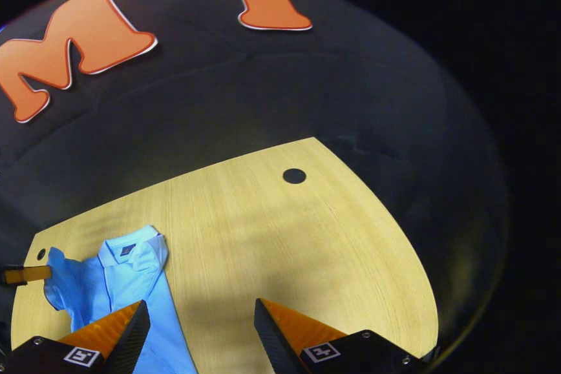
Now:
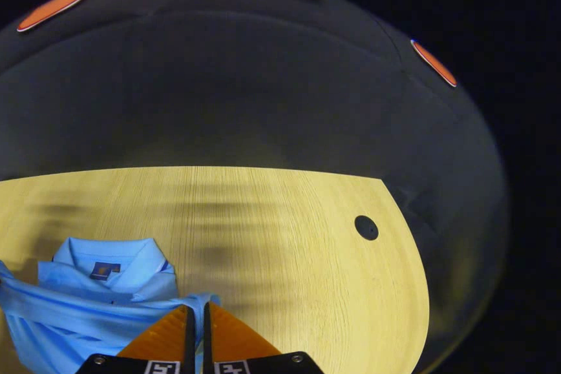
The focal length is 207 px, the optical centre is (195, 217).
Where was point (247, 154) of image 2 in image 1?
[194, 160]
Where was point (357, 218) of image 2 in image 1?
[285, 172]
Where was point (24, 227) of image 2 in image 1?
[75, 247]
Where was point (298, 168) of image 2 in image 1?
[235, 155]
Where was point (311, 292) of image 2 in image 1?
[249, 227]
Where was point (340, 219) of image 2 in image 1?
[270, 177]
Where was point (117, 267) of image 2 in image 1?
[134, 245]
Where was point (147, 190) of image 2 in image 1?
[144, 202]
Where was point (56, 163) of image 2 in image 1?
[83, 204]
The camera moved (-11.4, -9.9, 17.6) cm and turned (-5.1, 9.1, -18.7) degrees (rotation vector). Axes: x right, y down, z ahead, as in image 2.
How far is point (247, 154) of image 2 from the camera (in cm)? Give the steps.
Match in image 1: (194, 160)
Lens distortion: too large to triangulate
Depth ≈ 34.3 cm
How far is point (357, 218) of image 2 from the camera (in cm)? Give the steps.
Match in image 1: (285, 172)
Lens distortion: too large to triangulate
Depth ≈ 28.8 cm
